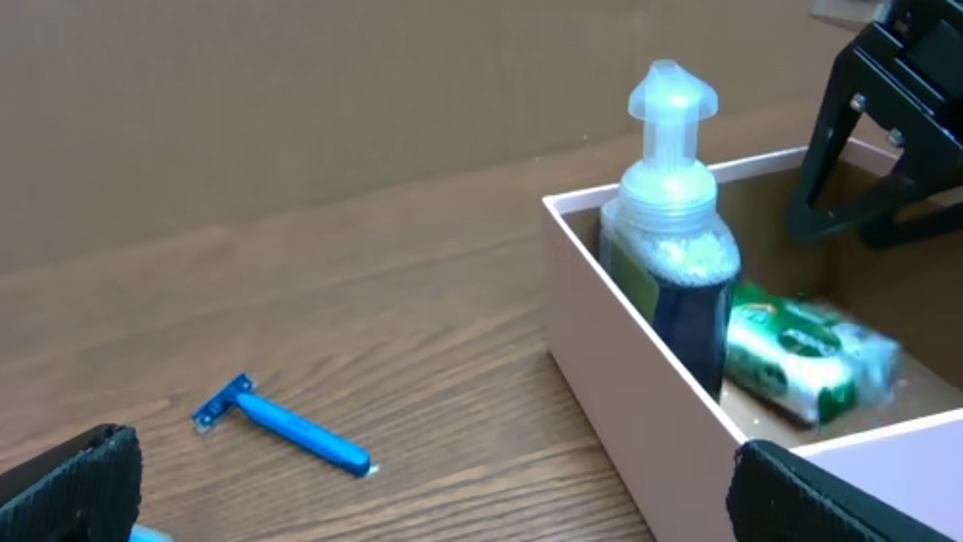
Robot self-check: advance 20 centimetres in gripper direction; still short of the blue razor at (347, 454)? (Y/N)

N

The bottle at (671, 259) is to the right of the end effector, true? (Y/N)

Y

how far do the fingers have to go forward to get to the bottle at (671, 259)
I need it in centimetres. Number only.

17.0

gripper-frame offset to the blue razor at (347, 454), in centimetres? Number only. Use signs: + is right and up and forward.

(-4.3, -16.2, 16.4)

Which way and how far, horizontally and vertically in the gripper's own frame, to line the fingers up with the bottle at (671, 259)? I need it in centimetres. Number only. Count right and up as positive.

(10.4, -5.3)

